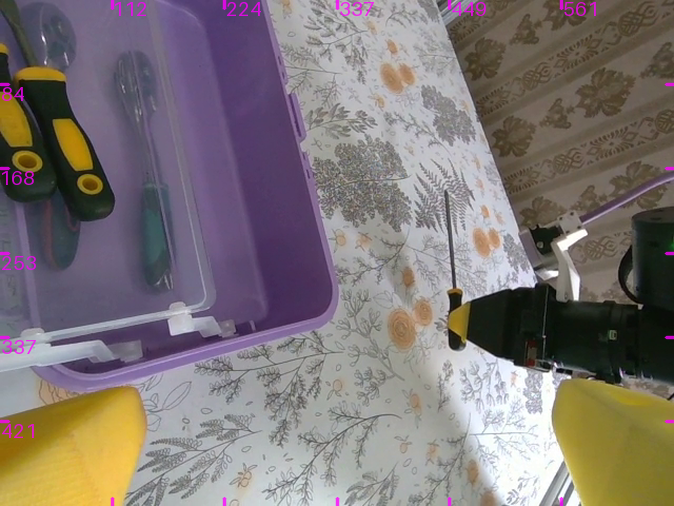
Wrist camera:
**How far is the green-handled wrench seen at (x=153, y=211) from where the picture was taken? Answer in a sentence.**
The camera is separated from the green-handled wrench seen at (x=153, y=211) by 23.9 cm.

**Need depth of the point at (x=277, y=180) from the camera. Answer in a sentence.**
The camera is separated from the point at (x=277, y=180) by 27.4 cm.

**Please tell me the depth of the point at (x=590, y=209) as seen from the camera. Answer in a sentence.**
The point at (x=590, y=209) is at a depth of 60.9 cm.

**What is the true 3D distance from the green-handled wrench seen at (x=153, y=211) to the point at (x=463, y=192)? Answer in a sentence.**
distance from the green-handled wrench seen at (x=153, y=211) to the point at (x=463, y=192) is roughly 41.5 cm

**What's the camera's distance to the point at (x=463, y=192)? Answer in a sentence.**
The distance between the camera and the point at (x=463, y=192) comes out to 54.6 cm.

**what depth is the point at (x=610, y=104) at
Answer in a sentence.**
In camera coordinates, the point at (x=610, y=104) has a depth of 57.2 cm.

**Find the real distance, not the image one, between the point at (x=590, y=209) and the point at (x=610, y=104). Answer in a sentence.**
The straight-line distance between the point at (x=590, y=209) and the point at (x=610, y=104) is 14.8 cm.

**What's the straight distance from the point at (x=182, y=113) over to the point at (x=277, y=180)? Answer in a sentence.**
From the point at (x=182, y=113) to the point at (x=277, y=180) it is 8.9 cm.

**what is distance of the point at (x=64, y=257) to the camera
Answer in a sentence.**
In this image, the depth of the point at (x=64, y=257) is roughly 21.4 cm.

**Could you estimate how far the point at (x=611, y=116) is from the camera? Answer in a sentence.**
The distance from the camera to the point at (x=611, y=116) is 57.3 cm.

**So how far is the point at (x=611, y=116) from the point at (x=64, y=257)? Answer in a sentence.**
The Euclidean distance from the point at (x=611, y=116) to the point at (x=64, y=257) measures 66.7 cm.

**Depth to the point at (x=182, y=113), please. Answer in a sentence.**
The distance from the camera to the point at (x=182, y=113) is 29.0 cm.

